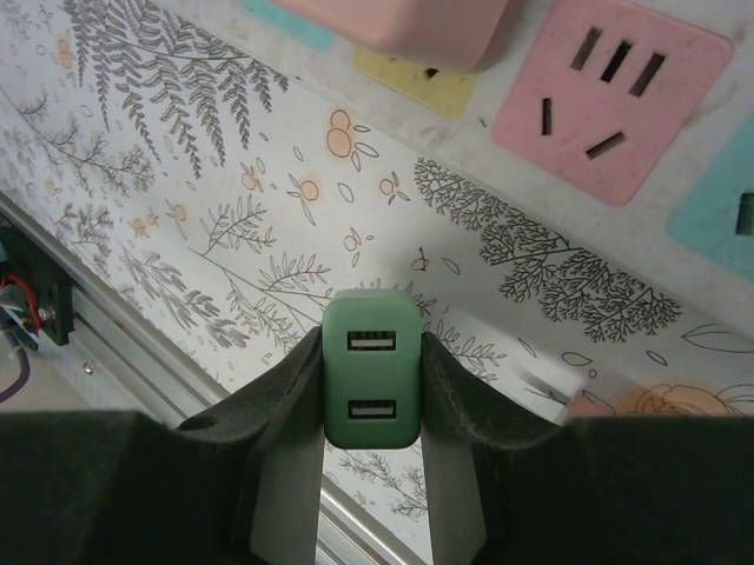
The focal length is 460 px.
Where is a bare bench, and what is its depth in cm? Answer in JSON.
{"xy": [177, 177], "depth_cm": 22.4}
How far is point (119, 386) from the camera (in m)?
0.34
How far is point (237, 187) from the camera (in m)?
0.20
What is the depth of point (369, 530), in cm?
23.5
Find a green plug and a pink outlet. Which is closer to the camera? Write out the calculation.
Green plug: at (370, 374), depth ~ 11.8 cm
Pink outlet: at (623, 94), depth ~ 9.0 cm
Comparison: 9.0 < 11.8
Answer: pink outlet
